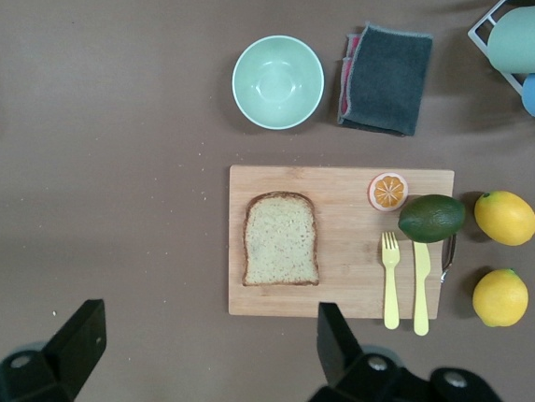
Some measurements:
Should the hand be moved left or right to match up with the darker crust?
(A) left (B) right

B

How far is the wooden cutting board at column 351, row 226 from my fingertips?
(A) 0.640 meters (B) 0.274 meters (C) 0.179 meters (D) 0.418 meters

D

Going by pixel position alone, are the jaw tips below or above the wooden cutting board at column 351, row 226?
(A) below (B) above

A

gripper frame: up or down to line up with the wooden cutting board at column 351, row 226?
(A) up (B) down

B

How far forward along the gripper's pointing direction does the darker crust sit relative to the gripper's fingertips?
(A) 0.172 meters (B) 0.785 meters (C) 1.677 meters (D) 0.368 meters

D

